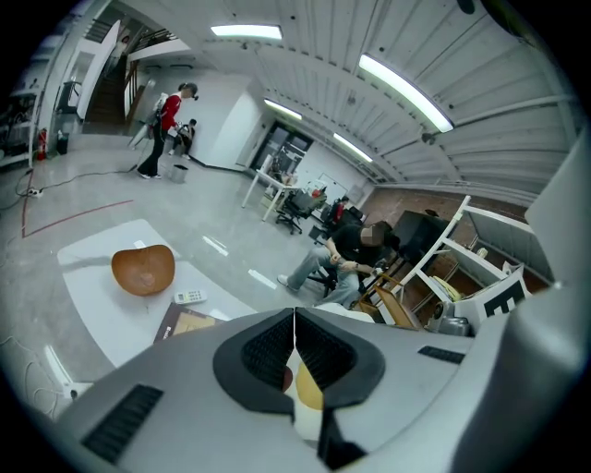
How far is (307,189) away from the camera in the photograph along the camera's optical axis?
289.8cm

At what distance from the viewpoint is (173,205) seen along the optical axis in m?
1.39

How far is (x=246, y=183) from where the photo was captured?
4086 millimetres

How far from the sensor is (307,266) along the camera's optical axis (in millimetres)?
1301

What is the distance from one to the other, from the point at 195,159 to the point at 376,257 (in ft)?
15.36

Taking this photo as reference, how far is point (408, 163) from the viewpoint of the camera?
253.9cm

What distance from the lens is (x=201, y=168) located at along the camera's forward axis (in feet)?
9.93

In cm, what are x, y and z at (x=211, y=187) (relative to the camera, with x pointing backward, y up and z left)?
(-244.7, 106.7, 165.0)

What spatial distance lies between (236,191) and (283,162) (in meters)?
1.29

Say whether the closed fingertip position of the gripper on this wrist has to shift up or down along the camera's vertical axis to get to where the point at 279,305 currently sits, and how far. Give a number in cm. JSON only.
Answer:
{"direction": "down", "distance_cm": 55.0}

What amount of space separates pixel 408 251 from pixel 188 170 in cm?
434.8

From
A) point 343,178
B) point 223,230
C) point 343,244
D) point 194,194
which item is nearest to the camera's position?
point 343,244

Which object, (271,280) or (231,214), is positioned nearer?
(271,280)

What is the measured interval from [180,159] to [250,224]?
9.534ft

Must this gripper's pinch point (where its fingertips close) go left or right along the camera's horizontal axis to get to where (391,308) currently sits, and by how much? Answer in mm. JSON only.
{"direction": "right", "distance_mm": 753}

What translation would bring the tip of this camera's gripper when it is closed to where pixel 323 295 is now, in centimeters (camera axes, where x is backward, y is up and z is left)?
(-161.8, -66.1, -38.1)

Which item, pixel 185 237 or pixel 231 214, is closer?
pixel 185 237

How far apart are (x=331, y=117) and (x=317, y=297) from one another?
13.751 ft

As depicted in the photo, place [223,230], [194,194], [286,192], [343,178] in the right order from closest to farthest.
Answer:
[223,230] → [194,194] → [286,192] → [343,178]

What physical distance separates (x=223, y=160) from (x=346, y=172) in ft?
13.95

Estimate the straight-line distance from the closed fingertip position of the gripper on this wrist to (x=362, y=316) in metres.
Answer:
0.93

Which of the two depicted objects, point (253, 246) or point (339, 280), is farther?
point (253, 246)

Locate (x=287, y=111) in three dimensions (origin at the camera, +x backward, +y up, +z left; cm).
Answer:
(-290.3, 341.3, 16.2)

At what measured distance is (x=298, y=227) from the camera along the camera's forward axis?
3.12 meters

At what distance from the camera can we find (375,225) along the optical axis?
119.9cm

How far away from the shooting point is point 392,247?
1943mm

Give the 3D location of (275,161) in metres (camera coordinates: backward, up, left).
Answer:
(-2.259, 1.402, 0.321)
